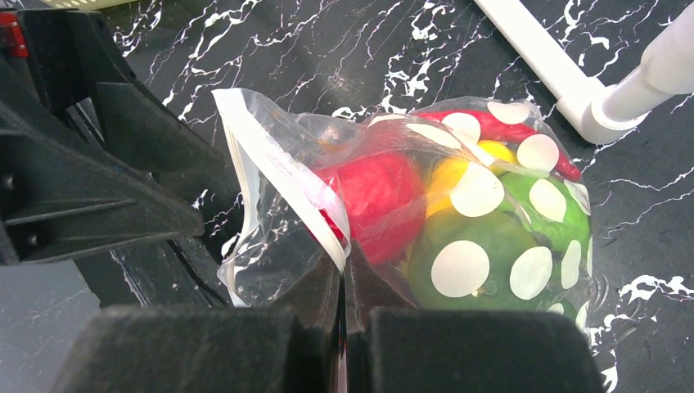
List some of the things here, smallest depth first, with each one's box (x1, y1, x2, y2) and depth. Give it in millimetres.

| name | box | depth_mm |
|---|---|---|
| yellow toy vegetable | [426, 141, 517, 218] | 171 |
| white plastic stand | [475, 0, 694, 144] | 245 |

